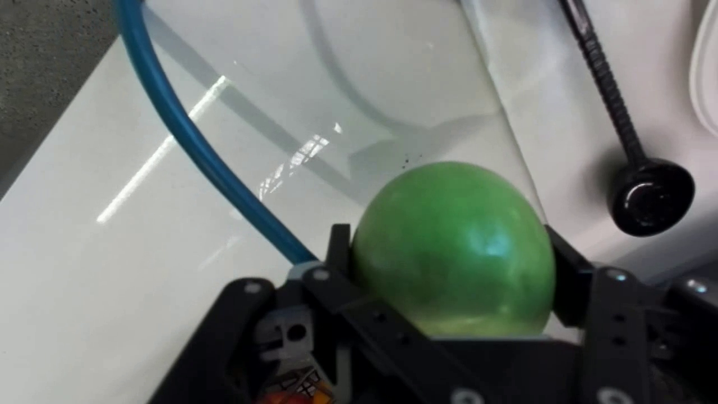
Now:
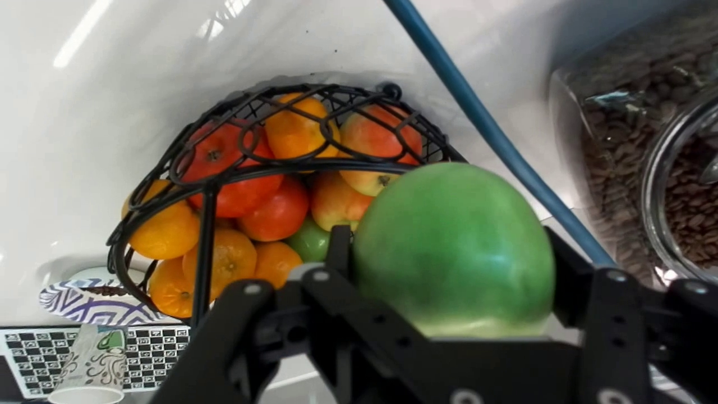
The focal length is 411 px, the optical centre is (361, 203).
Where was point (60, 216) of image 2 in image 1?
out of view
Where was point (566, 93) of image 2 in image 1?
hidden
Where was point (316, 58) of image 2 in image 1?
hidden
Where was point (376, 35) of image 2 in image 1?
hidden
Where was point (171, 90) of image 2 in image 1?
hidden
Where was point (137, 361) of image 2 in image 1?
out of view
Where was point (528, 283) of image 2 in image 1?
moved
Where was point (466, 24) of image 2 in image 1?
hidden
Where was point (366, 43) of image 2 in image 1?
hidden
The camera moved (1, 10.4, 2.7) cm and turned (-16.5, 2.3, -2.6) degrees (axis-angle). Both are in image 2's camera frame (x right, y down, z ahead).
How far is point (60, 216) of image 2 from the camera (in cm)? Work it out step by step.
Match in image 1: out of view, so can't triangulate
Estimated depth ≈ 40.2 cm
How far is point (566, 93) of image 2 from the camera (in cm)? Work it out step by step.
Match in image 1: hidden, so can't triangulate
Estimated depth ≈ 26.8 cm
